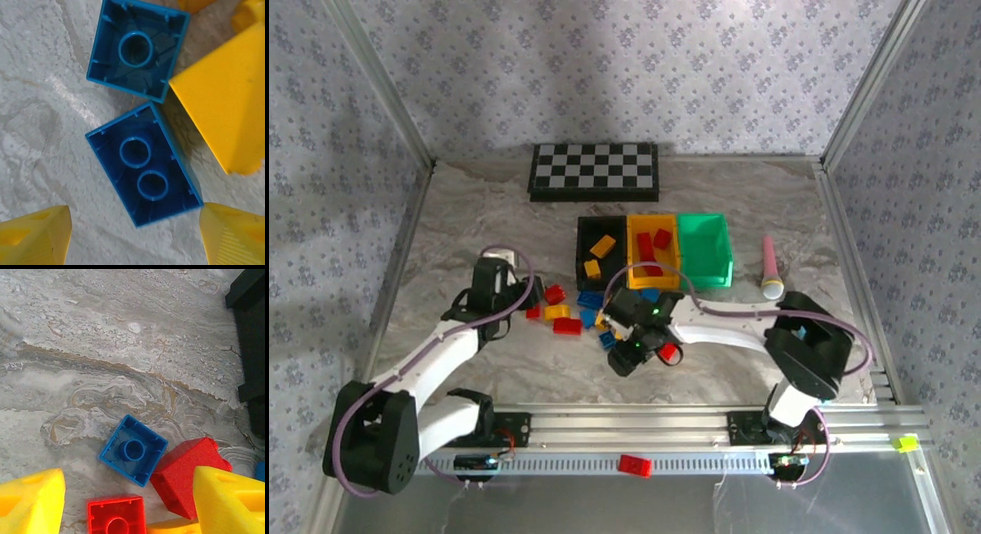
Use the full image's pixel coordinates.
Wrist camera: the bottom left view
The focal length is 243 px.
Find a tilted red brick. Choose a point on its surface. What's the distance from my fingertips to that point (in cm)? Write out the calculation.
Where the fingertips would meet: pixel (127, 481), depth ≈ 9.3 cm
Tilted red brick: pixel (186, 475), depth ≈ 14.0 cm
Ahead = object depth - fingertip depth = 14.0 - 9.3 = 4.7 cm
Right of the fingertips ≈ 3.5 cm
Down from the fingertips ≈ 1.5 cm
Straight-line distance = √(ahead² + right² + down²) = √(4.7² + 3.5² + 1.5²) = 6.0 cm
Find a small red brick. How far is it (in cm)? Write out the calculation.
Position in the image: (116, 518)
Edges: (87, 516), (145, 516)
Apparent size = 145 - 87 = 58 px
Physical size ≈ 3.3 cm
Distance from the camera = focal length · physical size / apparent size = 243 · 3.3 / 58 = 13.8 cm
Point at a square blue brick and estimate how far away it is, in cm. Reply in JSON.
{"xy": [132, 450], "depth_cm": 15.4}
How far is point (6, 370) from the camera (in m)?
0.163
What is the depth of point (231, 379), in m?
0.207
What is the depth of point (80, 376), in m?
0.175
